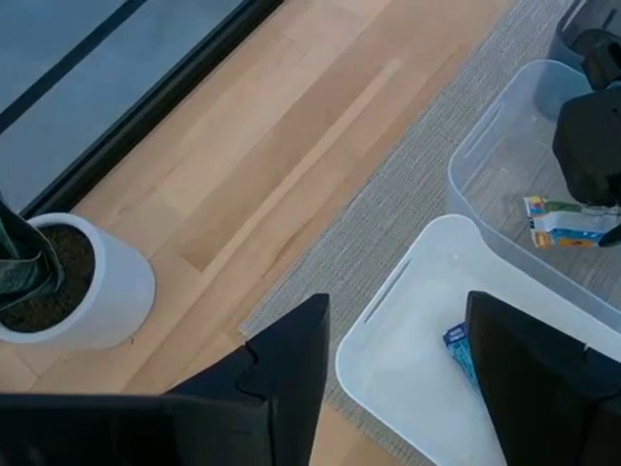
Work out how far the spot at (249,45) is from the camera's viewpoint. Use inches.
about 18.2in

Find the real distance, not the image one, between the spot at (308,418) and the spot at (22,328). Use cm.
about 29.1cm

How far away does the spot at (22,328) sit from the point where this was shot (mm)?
about 299mm

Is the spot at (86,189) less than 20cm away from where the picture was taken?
no

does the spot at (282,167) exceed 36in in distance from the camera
no

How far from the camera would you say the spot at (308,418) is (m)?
about 0.084m

